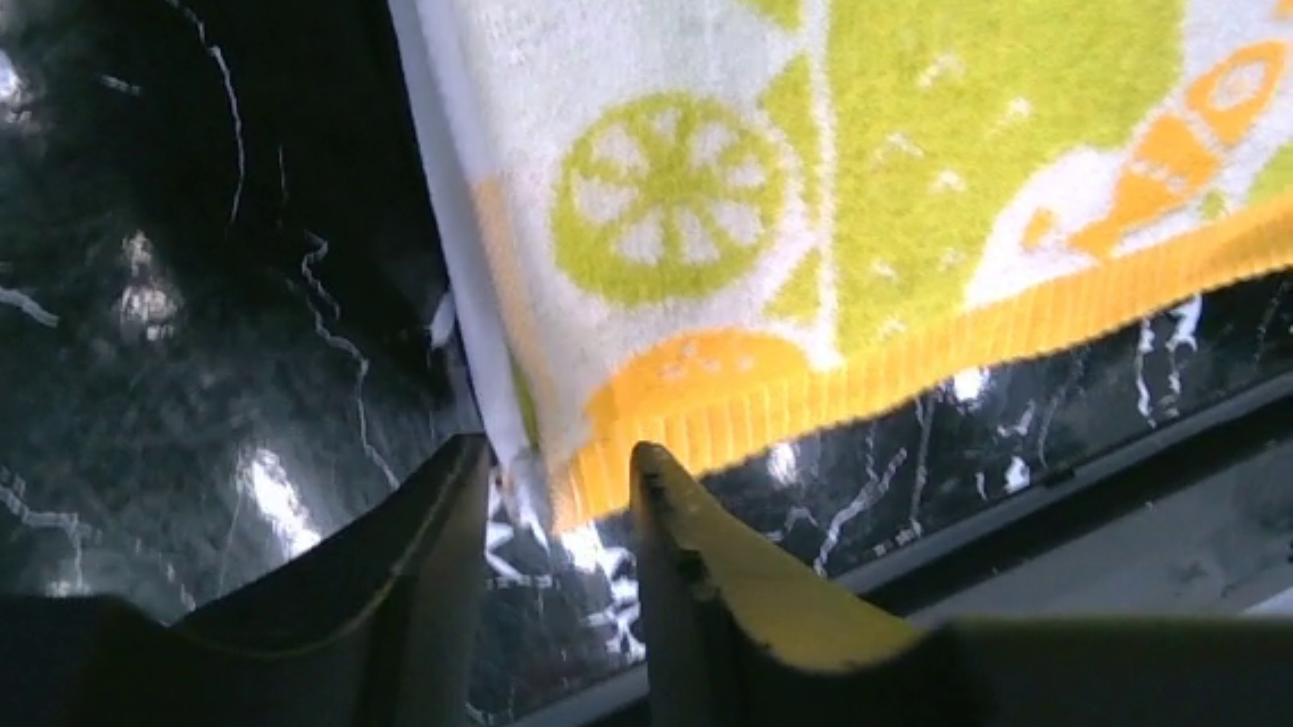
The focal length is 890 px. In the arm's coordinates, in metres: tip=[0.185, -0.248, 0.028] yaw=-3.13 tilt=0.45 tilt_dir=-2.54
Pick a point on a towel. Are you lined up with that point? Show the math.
Towel: pixel (830, 101)
Going straight down, the gripper lands at: (548, 444)
Gap right in the image ≈ 0.045 m
Gap up in the image ≈ 0.055 m
Image right, in the arm's axes = (cos(yaw), sin(yaw)) = (cos(-3.13), sin(-3.13)) = (-1.000, -0.012)
Image up, in the arm's axes = (-sin(yaw), cos(yaw)) = (0.012, -1.000)
Move = gap right × image right + gap up × image up = 0.045 × (-1.000, -0.012) + 0.055 × (0.012, -1.000) = (-0.044, -0.056) m
New position = tip + move = (0.185, -0.248) + (-0.044, -0.056) = (0.141, -0.304) m
Length of the move = √((-0.044)² + (-0.056)²) = 0.071 m
Lined up (within 0.02 m)? 0.071 ≥ 0.02, so no
